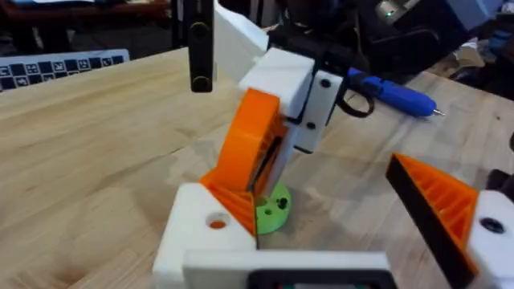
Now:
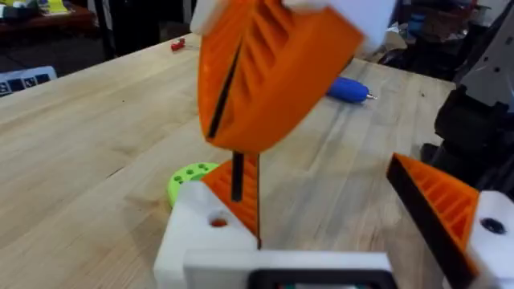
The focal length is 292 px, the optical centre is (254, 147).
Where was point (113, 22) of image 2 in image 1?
[184, 13]
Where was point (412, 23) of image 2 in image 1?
[494, 40]
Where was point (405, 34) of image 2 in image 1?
[484, 51]
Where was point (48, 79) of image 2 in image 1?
[122, 60]
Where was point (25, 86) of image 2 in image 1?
[102, 65]
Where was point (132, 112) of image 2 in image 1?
[196, 98]
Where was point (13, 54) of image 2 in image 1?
[95, 36]
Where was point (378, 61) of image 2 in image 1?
[449, 76]
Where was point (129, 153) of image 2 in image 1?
[190, 135]
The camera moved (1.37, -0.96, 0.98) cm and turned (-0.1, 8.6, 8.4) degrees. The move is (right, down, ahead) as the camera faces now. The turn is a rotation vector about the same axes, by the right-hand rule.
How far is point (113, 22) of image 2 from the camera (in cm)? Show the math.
Same point in image 1: (184, 13)
Lens distortion: small
With the camera's turn undone = (184, 13) rotated by (0.1, -8.6, -8.4) degrees = (115, 21)
Parallax in x = 115 - 113 = 2 px, too small to triangulate
Estimated depth: about 241.0 cm
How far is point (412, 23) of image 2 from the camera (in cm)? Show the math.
Same point in image 1: (494, 40)
Lens distortion: small
With the camera's turn undone = (494, 40) rotated by (0.1, -8.6, -8.4) degrees = (413, 22)
Parallax in x = 413 - 412 = 1 px, too small to triangulate
Estimated depth: about 170.1 cm
